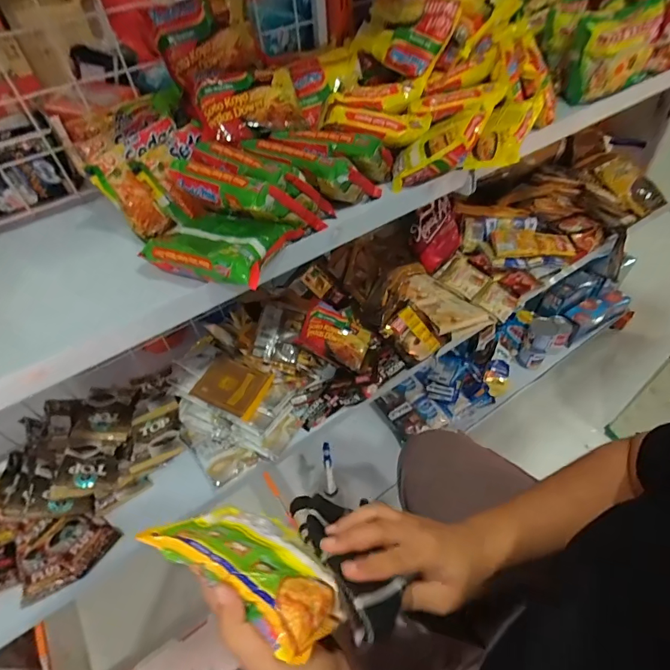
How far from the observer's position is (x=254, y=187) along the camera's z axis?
39.7cm

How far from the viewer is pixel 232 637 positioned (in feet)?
0.843

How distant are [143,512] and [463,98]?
0.780 meters

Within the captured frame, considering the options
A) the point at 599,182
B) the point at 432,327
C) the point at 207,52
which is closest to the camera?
the point at 207,52

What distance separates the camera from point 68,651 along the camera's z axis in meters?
0.814

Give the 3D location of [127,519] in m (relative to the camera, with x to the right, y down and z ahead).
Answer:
(-0.335, 0.298, 0.668)

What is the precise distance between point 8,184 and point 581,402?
1.547m

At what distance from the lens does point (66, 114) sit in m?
0.563

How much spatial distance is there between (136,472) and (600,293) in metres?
1.352

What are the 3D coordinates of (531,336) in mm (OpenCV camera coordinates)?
(558, 4, 1177)

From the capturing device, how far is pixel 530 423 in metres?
1.237

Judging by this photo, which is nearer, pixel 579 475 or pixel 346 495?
pixel 579 475

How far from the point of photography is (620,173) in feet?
3.640

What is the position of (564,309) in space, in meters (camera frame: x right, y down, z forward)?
(0.687, -0.075, 1.246)

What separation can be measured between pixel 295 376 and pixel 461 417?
590mm

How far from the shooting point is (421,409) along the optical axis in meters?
1.148

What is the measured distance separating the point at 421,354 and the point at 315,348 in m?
0.216

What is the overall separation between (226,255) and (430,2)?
442 mm

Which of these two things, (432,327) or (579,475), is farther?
(432,327)

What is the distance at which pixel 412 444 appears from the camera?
68.1 cm

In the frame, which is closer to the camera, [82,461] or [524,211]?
[82,461]

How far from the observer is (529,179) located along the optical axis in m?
0.964

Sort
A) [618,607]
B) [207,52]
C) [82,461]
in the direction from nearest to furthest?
[618,607] < [207,52] < [82,461]
